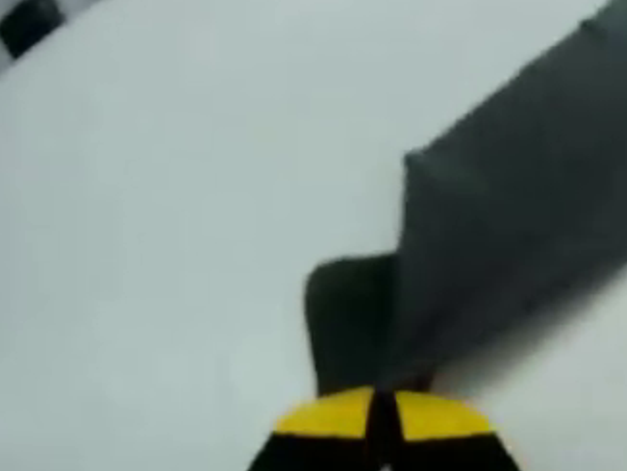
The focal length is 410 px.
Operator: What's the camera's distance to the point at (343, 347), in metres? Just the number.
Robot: 0.151
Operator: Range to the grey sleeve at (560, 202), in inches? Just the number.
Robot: 5.9
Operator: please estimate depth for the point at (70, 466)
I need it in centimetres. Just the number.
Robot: 16.8
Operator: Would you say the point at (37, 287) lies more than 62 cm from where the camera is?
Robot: No
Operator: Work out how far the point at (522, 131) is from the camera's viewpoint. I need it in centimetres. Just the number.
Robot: 18.1
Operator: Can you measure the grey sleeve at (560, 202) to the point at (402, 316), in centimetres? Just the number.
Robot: 8.4
